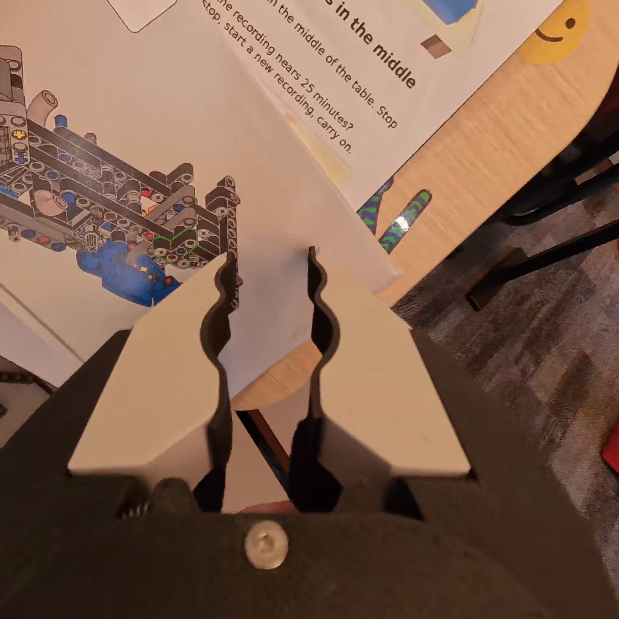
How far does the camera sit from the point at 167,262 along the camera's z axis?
13.6cm

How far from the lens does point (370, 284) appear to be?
157mm

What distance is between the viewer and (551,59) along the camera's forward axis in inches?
5.32

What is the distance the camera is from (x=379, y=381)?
0.082 metres

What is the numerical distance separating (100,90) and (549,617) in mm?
166

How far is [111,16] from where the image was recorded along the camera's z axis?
111mm

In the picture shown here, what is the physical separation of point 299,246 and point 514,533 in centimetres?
10.9

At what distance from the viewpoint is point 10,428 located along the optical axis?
0.254m

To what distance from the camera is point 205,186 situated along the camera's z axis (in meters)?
0.131

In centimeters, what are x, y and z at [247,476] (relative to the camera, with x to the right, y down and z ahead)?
(-5.8, 14.6, 32.9)

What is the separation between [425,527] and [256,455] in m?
0.308

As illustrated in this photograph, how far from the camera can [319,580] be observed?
0.159 ft

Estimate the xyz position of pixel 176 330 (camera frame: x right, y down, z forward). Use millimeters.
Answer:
(-34, 5, 89)

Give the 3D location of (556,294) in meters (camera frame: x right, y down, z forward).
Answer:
(1.257, -0.092, 2.058)

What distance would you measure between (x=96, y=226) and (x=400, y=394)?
0.120 metres

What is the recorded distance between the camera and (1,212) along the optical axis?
119 mm
